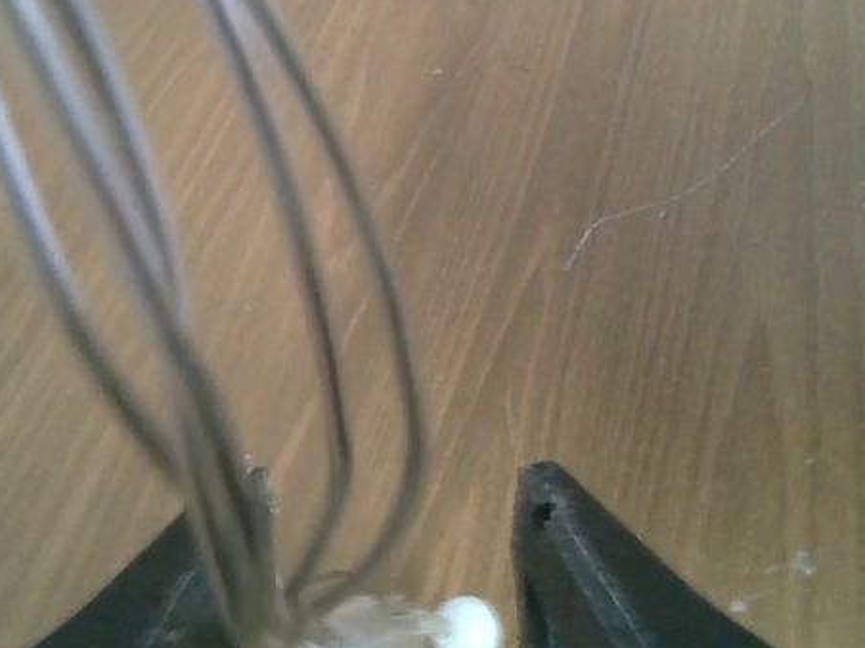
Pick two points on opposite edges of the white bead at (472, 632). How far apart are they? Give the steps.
True size ≈ 1.9 cm
Edges: (429, 632), (502, 632)
Size in pixels = 502 − 429 = 73 px
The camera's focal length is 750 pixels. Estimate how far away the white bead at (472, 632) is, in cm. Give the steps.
Depth = focal length × true size / size in pixels = 750 × 1.9 / 73 = 19.5 cm
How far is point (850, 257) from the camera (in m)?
0.244
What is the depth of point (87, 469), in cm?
23.7
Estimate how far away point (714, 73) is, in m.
0.291
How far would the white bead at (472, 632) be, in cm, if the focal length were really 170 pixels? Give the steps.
Depth = focal length × true size / size in pixels = 170 × 1.9 / 73 = 4.4 cm
